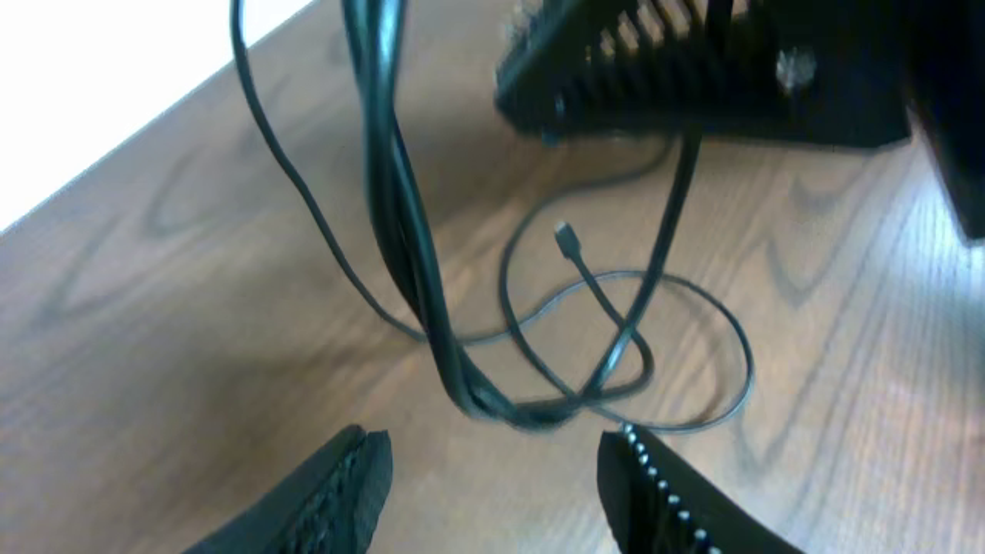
The forward offset of the small plug located at 567,236 from the gripper's fingertips along the gripper's axis is 30.9 centimetres.
To center on the small plug located at 567,236, the arm must translate right.
